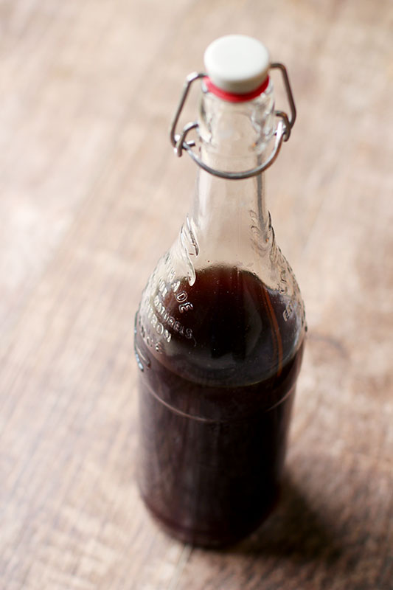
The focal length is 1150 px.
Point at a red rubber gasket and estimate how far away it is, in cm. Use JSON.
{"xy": [233, 95], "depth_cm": 50.7}
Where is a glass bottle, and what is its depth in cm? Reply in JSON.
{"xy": [220, 338], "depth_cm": 61.6}
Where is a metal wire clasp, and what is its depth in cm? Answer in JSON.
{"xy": [279, 131], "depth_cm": 55.2}
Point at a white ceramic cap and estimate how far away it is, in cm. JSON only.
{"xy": [237, 63], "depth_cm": 50.1}
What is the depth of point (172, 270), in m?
0.628
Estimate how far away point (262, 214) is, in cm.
58.7
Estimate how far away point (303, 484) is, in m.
0.768
